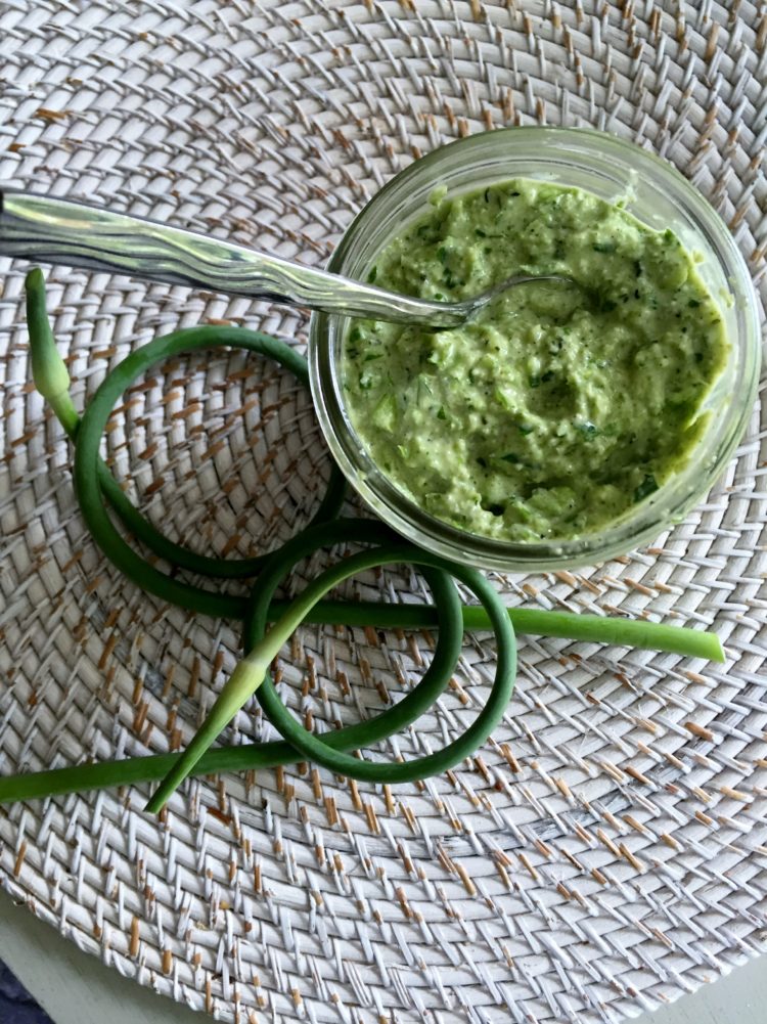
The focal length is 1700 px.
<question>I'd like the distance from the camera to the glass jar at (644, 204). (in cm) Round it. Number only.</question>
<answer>37</answer>
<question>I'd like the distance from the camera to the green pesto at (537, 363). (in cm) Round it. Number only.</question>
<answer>34</answer>
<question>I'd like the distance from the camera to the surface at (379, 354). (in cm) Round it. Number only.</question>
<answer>35</answer>
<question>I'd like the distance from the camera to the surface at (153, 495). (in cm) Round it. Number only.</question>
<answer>39</answer>
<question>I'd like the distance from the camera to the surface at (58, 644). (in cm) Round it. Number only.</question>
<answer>39</answer>
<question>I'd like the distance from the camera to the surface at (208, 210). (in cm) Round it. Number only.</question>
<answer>39</answer>
